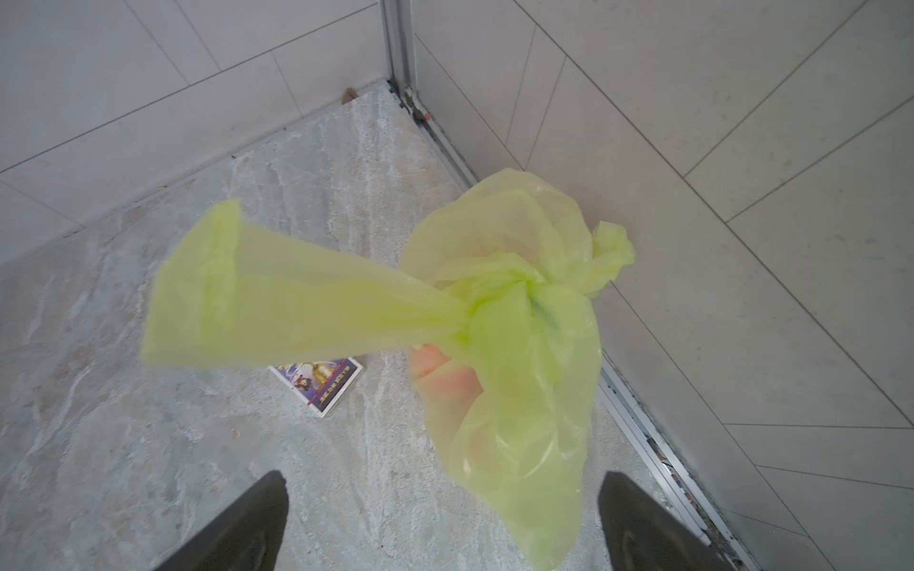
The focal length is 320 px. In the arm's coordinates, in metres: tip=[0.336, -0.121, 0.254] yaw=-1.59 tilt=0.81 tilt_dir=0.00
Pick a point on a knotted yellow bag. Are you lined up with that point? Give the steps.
Knotted yellow bag: at (519, 317)
Spot straight below the gripper: (450, 442)
Error right in the image ≈ 0.031 m
Error up in the image ≈ 0.057 m
Image right, in the arm's axes = (cos(yaw), sin(yaw)) = (cos(-1.59), sin(-1.59)) = (-0.019, -1.000)
Image up, in the arm's axes = (-sin(yaw), cos(yaw)) = (1.000, -0.019)
Move = error right · image right + error up · image up = 0.031 · (-0.019, -1.000) + 0.057 · (1.000, -0.019) = (0.056, -0.032) m
Target = tip + move = (0.336, -0.121) + (0.056, -0.032) = (0.392, -0.153) m
Distance to move = √(0.056² + (-0.032)²) = 0.064 m
Lined up (within 0.02 m)? 0.064 ≥ 0.02, so no
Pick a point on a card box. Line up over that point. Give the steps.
Card box: at (322, 388)
Spot straight below the gripper: (450, 442)
Error right in the image ≈ -0.129 m
Error up in the image ≈ 0.048 m
Image right, in the arm's axes = (cos(yaw), sin(yaw)) = (cos(-1.59), sin(-1.59)) = (-0.019, -1.000)
Image up, in the arm's axes = (-sin(yaw), cos(yaw)) = (1.000, -0.019)
Move = error right · image right + error up · image up = -0.129 · (-0.019, -1.000) + 0.048 · (1.000, -0.019) = (0.050, 0.128) m
Target = tip + move = (0.336, -0.121) + (0.050, 0.128) = (0.386, 0.007) m
Distance to move = √(0.050² + 0.128²) = 0.137 m
Lined up before the move (within 0.02 m)? 0.137 ≥ 0.02, so no
